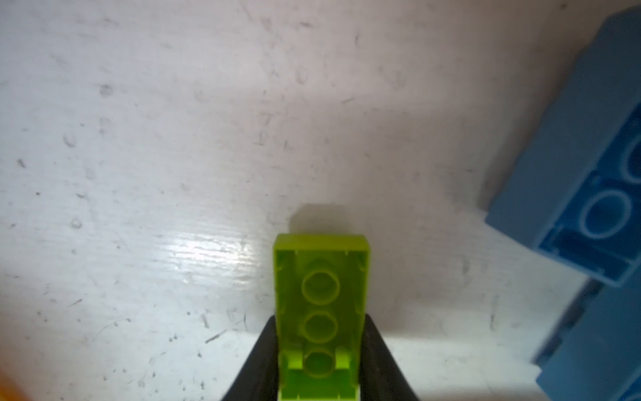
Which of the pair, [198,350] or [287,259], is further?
[198,350]

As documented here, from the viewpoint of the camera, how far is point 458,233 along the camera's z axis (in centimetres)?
8.7

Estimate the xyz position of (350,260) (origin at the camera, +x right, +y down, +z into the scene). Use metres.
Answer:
(0.011, 0.020, 0.077)

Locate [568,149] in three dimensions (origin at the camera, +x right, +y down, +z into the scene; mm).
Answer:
(69, -12, 62)

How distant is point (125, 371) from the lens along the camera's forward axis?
4.04 inches

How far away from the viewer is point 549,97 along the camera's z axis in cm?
7.4

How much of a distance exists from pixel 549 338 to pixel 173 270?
0.538 feet

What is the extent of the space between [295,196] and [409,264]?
5.2cm

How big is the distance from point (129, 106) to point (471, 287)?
141 millimetres

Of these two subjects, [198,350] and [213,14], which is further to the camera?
[198,350]

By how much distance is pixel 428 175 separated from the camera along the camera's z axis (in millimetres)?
80

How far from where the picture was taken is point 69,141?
0.247ft

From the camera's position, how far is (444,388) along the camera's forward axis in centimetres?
10.8

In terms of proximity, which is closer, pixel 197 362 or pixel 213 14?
pixel 213 14

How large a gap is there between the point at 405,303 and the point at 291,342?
0.048 m

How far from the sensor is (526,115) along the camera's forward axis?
0.247 feet

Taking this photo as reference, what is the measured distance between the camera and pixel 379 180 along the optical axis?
0.081 meters

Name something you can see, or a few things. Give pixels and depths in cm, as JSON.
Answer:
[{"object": "green lego", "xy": [321, 277], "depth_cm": 7.9}]
